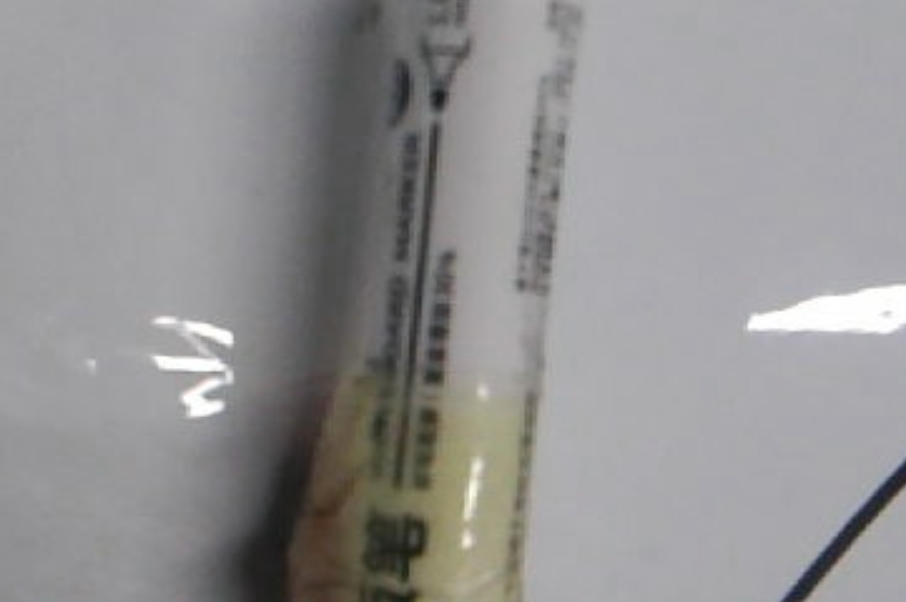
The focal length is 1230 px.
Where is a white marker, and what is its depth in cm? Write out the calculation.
Position in the image: (407, 538)
Opposite edges: (328, 421), (530, 442)
Apparent span = sqrt((530 - 328)^2 + (442 - 421)^2) = 203 px
Actual span: about 1.7 cm
Depth = focal length * actual span / apparent span = 1230 * 1.7 / 203 = 10.3 cm
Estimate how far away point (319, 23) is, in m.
0.112
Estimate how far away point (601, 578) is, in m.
0.135
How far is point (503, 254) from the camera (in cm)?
10.0
